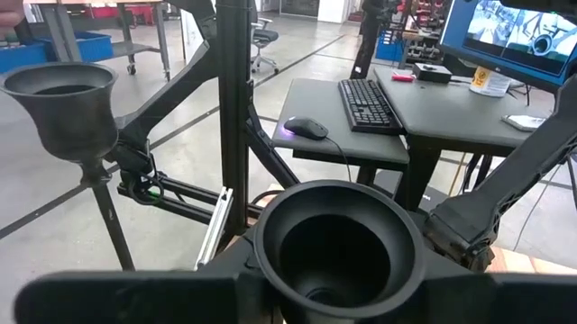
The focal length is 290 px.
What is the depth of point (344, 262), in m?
0.092
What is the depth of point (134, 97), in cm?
308.7
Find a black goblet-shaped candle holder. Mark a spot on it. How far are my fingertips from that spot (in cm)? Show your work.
Where the fingertips would meet: at (316, 212), depth ≈ 10.9 cm
Black goblet-shaped candle holder: at (334, 243), depth ≈ 8.8 cm
Ahead = object depth - fingertip depth = 8.8 - 10.9 = -2.1 cm
Right of the fingertips ≈ 0.3 cm
Down from the fingertips ≈ 0.6 cm
Distance = √(ahead² + right² + down²) = √((-2.1)² + 0.3² + 0.6²) = 2.2 cm
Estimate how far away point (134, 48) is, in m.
3.387
